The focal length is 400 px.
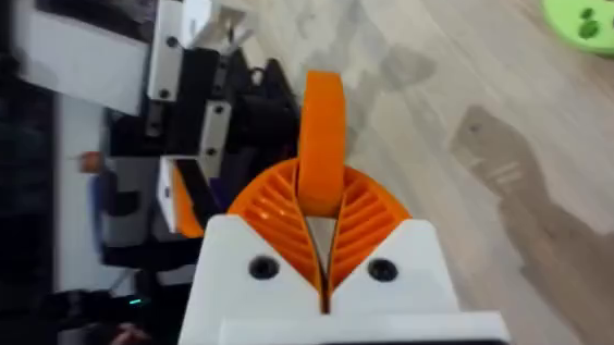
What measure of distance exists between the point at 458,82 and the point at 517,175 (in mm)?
86

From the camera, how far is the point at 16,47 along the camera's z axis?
302 millimetres

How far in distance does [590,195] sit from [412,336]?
17.9cm

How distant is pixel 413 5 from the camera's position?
1.124 ft

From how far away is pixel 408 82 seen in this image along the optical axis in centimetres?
34.6

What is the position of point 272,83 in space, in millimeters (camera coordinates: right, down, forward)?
(-47, -122, 542)

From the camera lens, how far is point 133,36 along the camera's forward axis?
327 millimetres

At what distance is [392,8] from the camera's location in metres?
0.364

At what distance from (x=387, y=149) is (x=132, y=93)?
8.89 inches

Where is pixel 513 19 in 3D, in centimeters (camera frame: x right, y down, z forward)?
(13.9, -10.4, 26.6)

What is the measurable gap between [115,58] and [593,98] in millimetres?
331

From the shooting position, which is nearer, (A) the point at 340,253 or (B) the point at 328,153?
(A) the point at 340,253

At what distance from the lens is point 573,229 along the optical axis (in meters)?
0.233

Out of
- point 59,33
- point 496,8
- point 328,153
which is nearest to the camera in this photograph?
point 328,153

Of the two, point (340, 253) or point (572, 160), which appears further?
point (572, 160)

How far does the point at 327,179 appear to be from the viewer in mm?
177

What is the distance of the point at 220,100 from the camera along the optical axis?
33.4 centimetres

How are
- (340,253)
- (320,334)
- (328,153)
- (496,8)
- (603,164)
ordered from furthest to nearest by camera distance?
(496,8) > (603,164) > (328,153) > (340,253) > (320,334)

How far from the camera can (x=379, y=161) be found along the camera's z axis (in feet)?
1.246

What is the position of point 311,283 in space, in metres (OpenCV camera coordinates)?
(0.002, 0.039, 0.141)

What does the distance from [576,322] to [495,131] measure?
128 mm

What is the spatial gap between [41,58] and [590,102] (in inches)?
14.95

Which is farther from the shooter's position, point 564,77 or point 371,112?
point 371,112
